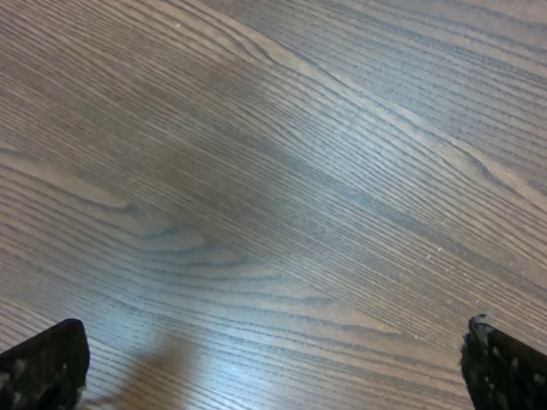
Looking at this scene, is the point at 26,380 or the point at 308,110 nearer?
the point at 26,380

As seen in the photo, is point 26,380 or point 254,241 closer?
point 26,380

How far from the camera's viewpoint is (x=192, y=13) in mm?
289

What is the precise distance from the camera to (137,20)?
0.289 metres

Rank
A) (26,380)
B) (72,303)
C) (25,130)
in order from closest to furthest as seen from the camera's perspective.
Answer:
(26,380)
(25,130)
(72,303)

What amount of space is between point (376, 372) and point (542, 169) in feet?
0.728

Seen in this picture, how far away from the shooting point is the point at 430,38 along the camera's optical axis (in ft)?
0.971

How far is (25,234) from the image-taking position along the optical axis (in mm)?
313

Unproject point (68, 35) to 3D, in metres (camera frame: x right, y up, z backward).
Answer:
(-0.152, 0.126, -0.289)

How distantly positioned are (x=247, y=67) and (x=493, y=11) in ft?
0.636

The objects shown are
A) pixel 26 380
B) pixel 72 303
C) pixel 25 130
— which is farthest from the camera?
pixel 72 303

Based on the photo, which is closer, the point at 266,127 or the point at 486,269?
the point at 266,127

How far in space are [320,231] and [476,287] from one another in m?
0.145

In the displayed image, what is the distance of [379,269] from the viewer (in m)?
0.326

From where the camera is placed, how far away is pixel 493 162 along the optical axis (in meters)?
0.313

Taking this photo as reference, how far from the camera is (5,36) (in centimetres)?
28.8

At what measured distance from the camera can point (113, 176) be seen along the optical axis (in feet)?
1.008

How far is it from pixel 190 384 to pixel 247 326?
7.4 centimetres

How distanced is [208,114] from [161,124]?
0.037 metres

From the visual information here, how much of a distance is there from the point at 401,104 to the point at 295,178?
0.101 meters

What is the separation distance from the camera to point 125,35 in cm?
29.0

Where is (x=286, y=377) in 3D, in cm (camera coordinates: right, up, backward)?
(1.1, -15.1, -34.1)

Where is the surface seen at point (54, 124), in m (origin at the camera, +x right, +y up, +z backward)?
(-0.168, 0.062, -0.299)
